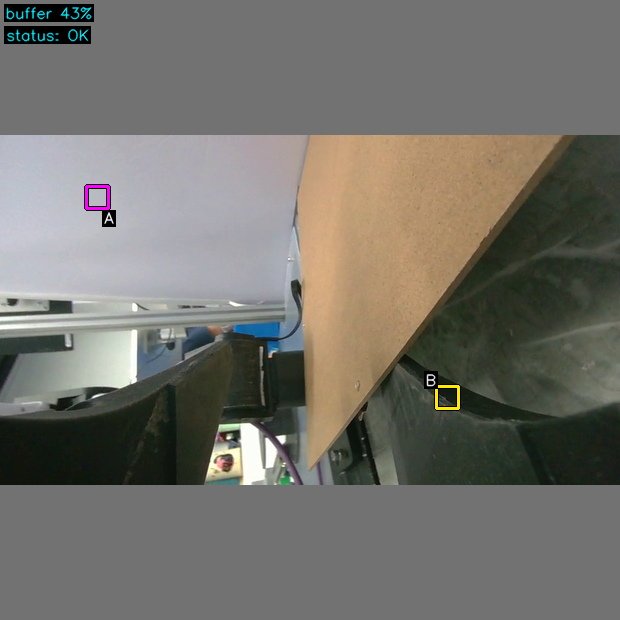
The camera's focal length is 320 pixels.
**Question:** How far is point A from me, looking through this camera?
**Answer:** 0.462 metres.

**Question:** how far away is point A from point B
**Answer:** 0.553 metres.

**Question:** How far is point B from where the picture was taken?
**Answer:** 0.082 metres.

